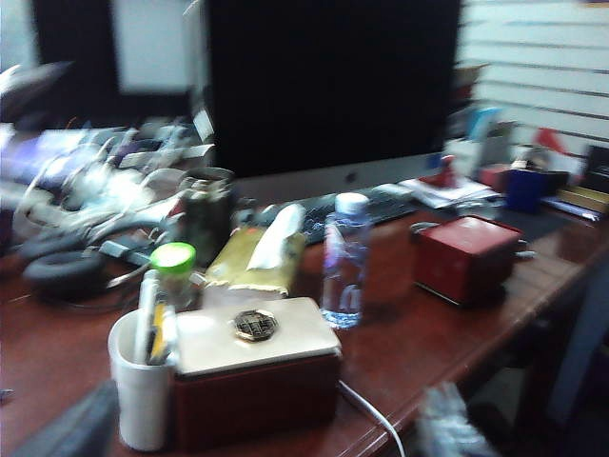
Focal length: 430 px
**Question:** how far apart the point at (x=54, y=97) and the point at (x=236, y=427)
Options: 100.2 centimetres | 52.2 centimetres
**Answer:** 100.2 centimetres

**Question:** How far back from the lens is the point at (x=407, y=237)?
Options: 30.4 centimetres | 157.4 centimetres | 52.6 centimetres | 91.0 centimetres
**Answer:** 91.0 centimetres

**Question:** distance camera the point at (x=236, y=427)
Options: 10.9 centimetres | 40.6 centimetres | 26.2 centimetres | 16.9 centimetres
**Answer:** 40.6 centimetres

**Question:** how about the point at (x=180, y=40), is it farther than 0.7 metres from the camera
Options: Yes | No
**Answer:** Yes

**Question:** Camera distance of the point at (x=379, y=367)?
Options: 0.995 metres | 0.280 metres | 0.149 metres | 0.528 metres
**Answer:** 0.528 metres

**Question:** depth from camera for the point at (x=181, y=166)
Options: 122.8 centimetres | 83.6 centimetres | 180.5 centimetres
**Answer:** 122.8 centimetres

